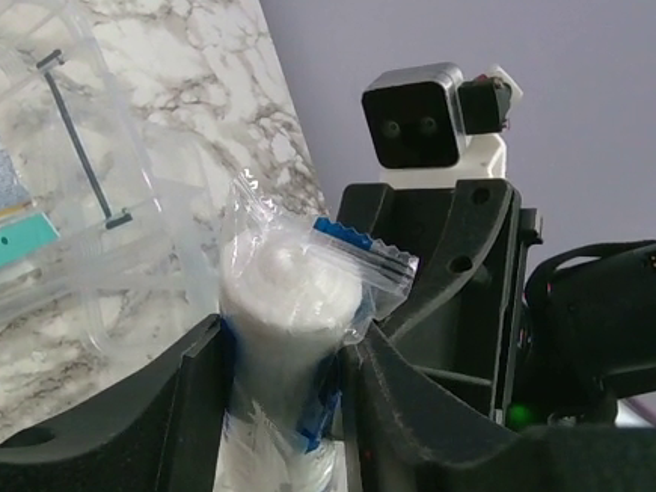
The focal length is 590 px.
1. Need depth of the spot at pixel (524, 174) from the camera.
29.9 inches
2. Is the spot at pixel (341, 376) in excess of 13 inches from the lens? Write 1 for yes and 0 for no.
0
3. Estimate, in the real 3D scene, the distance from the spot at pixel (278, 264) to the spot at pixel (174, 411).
1.5 inches
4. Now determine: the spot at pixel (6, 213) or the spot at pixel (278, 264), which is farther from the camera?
The spot at pixel (6, 213)
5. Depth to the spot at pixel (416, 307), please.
7.7 inches
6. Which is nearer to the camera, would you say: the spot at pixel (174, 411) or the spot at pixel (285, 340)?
The spot at pixel (174, 411)
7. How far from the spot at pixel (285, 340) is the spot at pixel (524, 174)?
27.4 inches
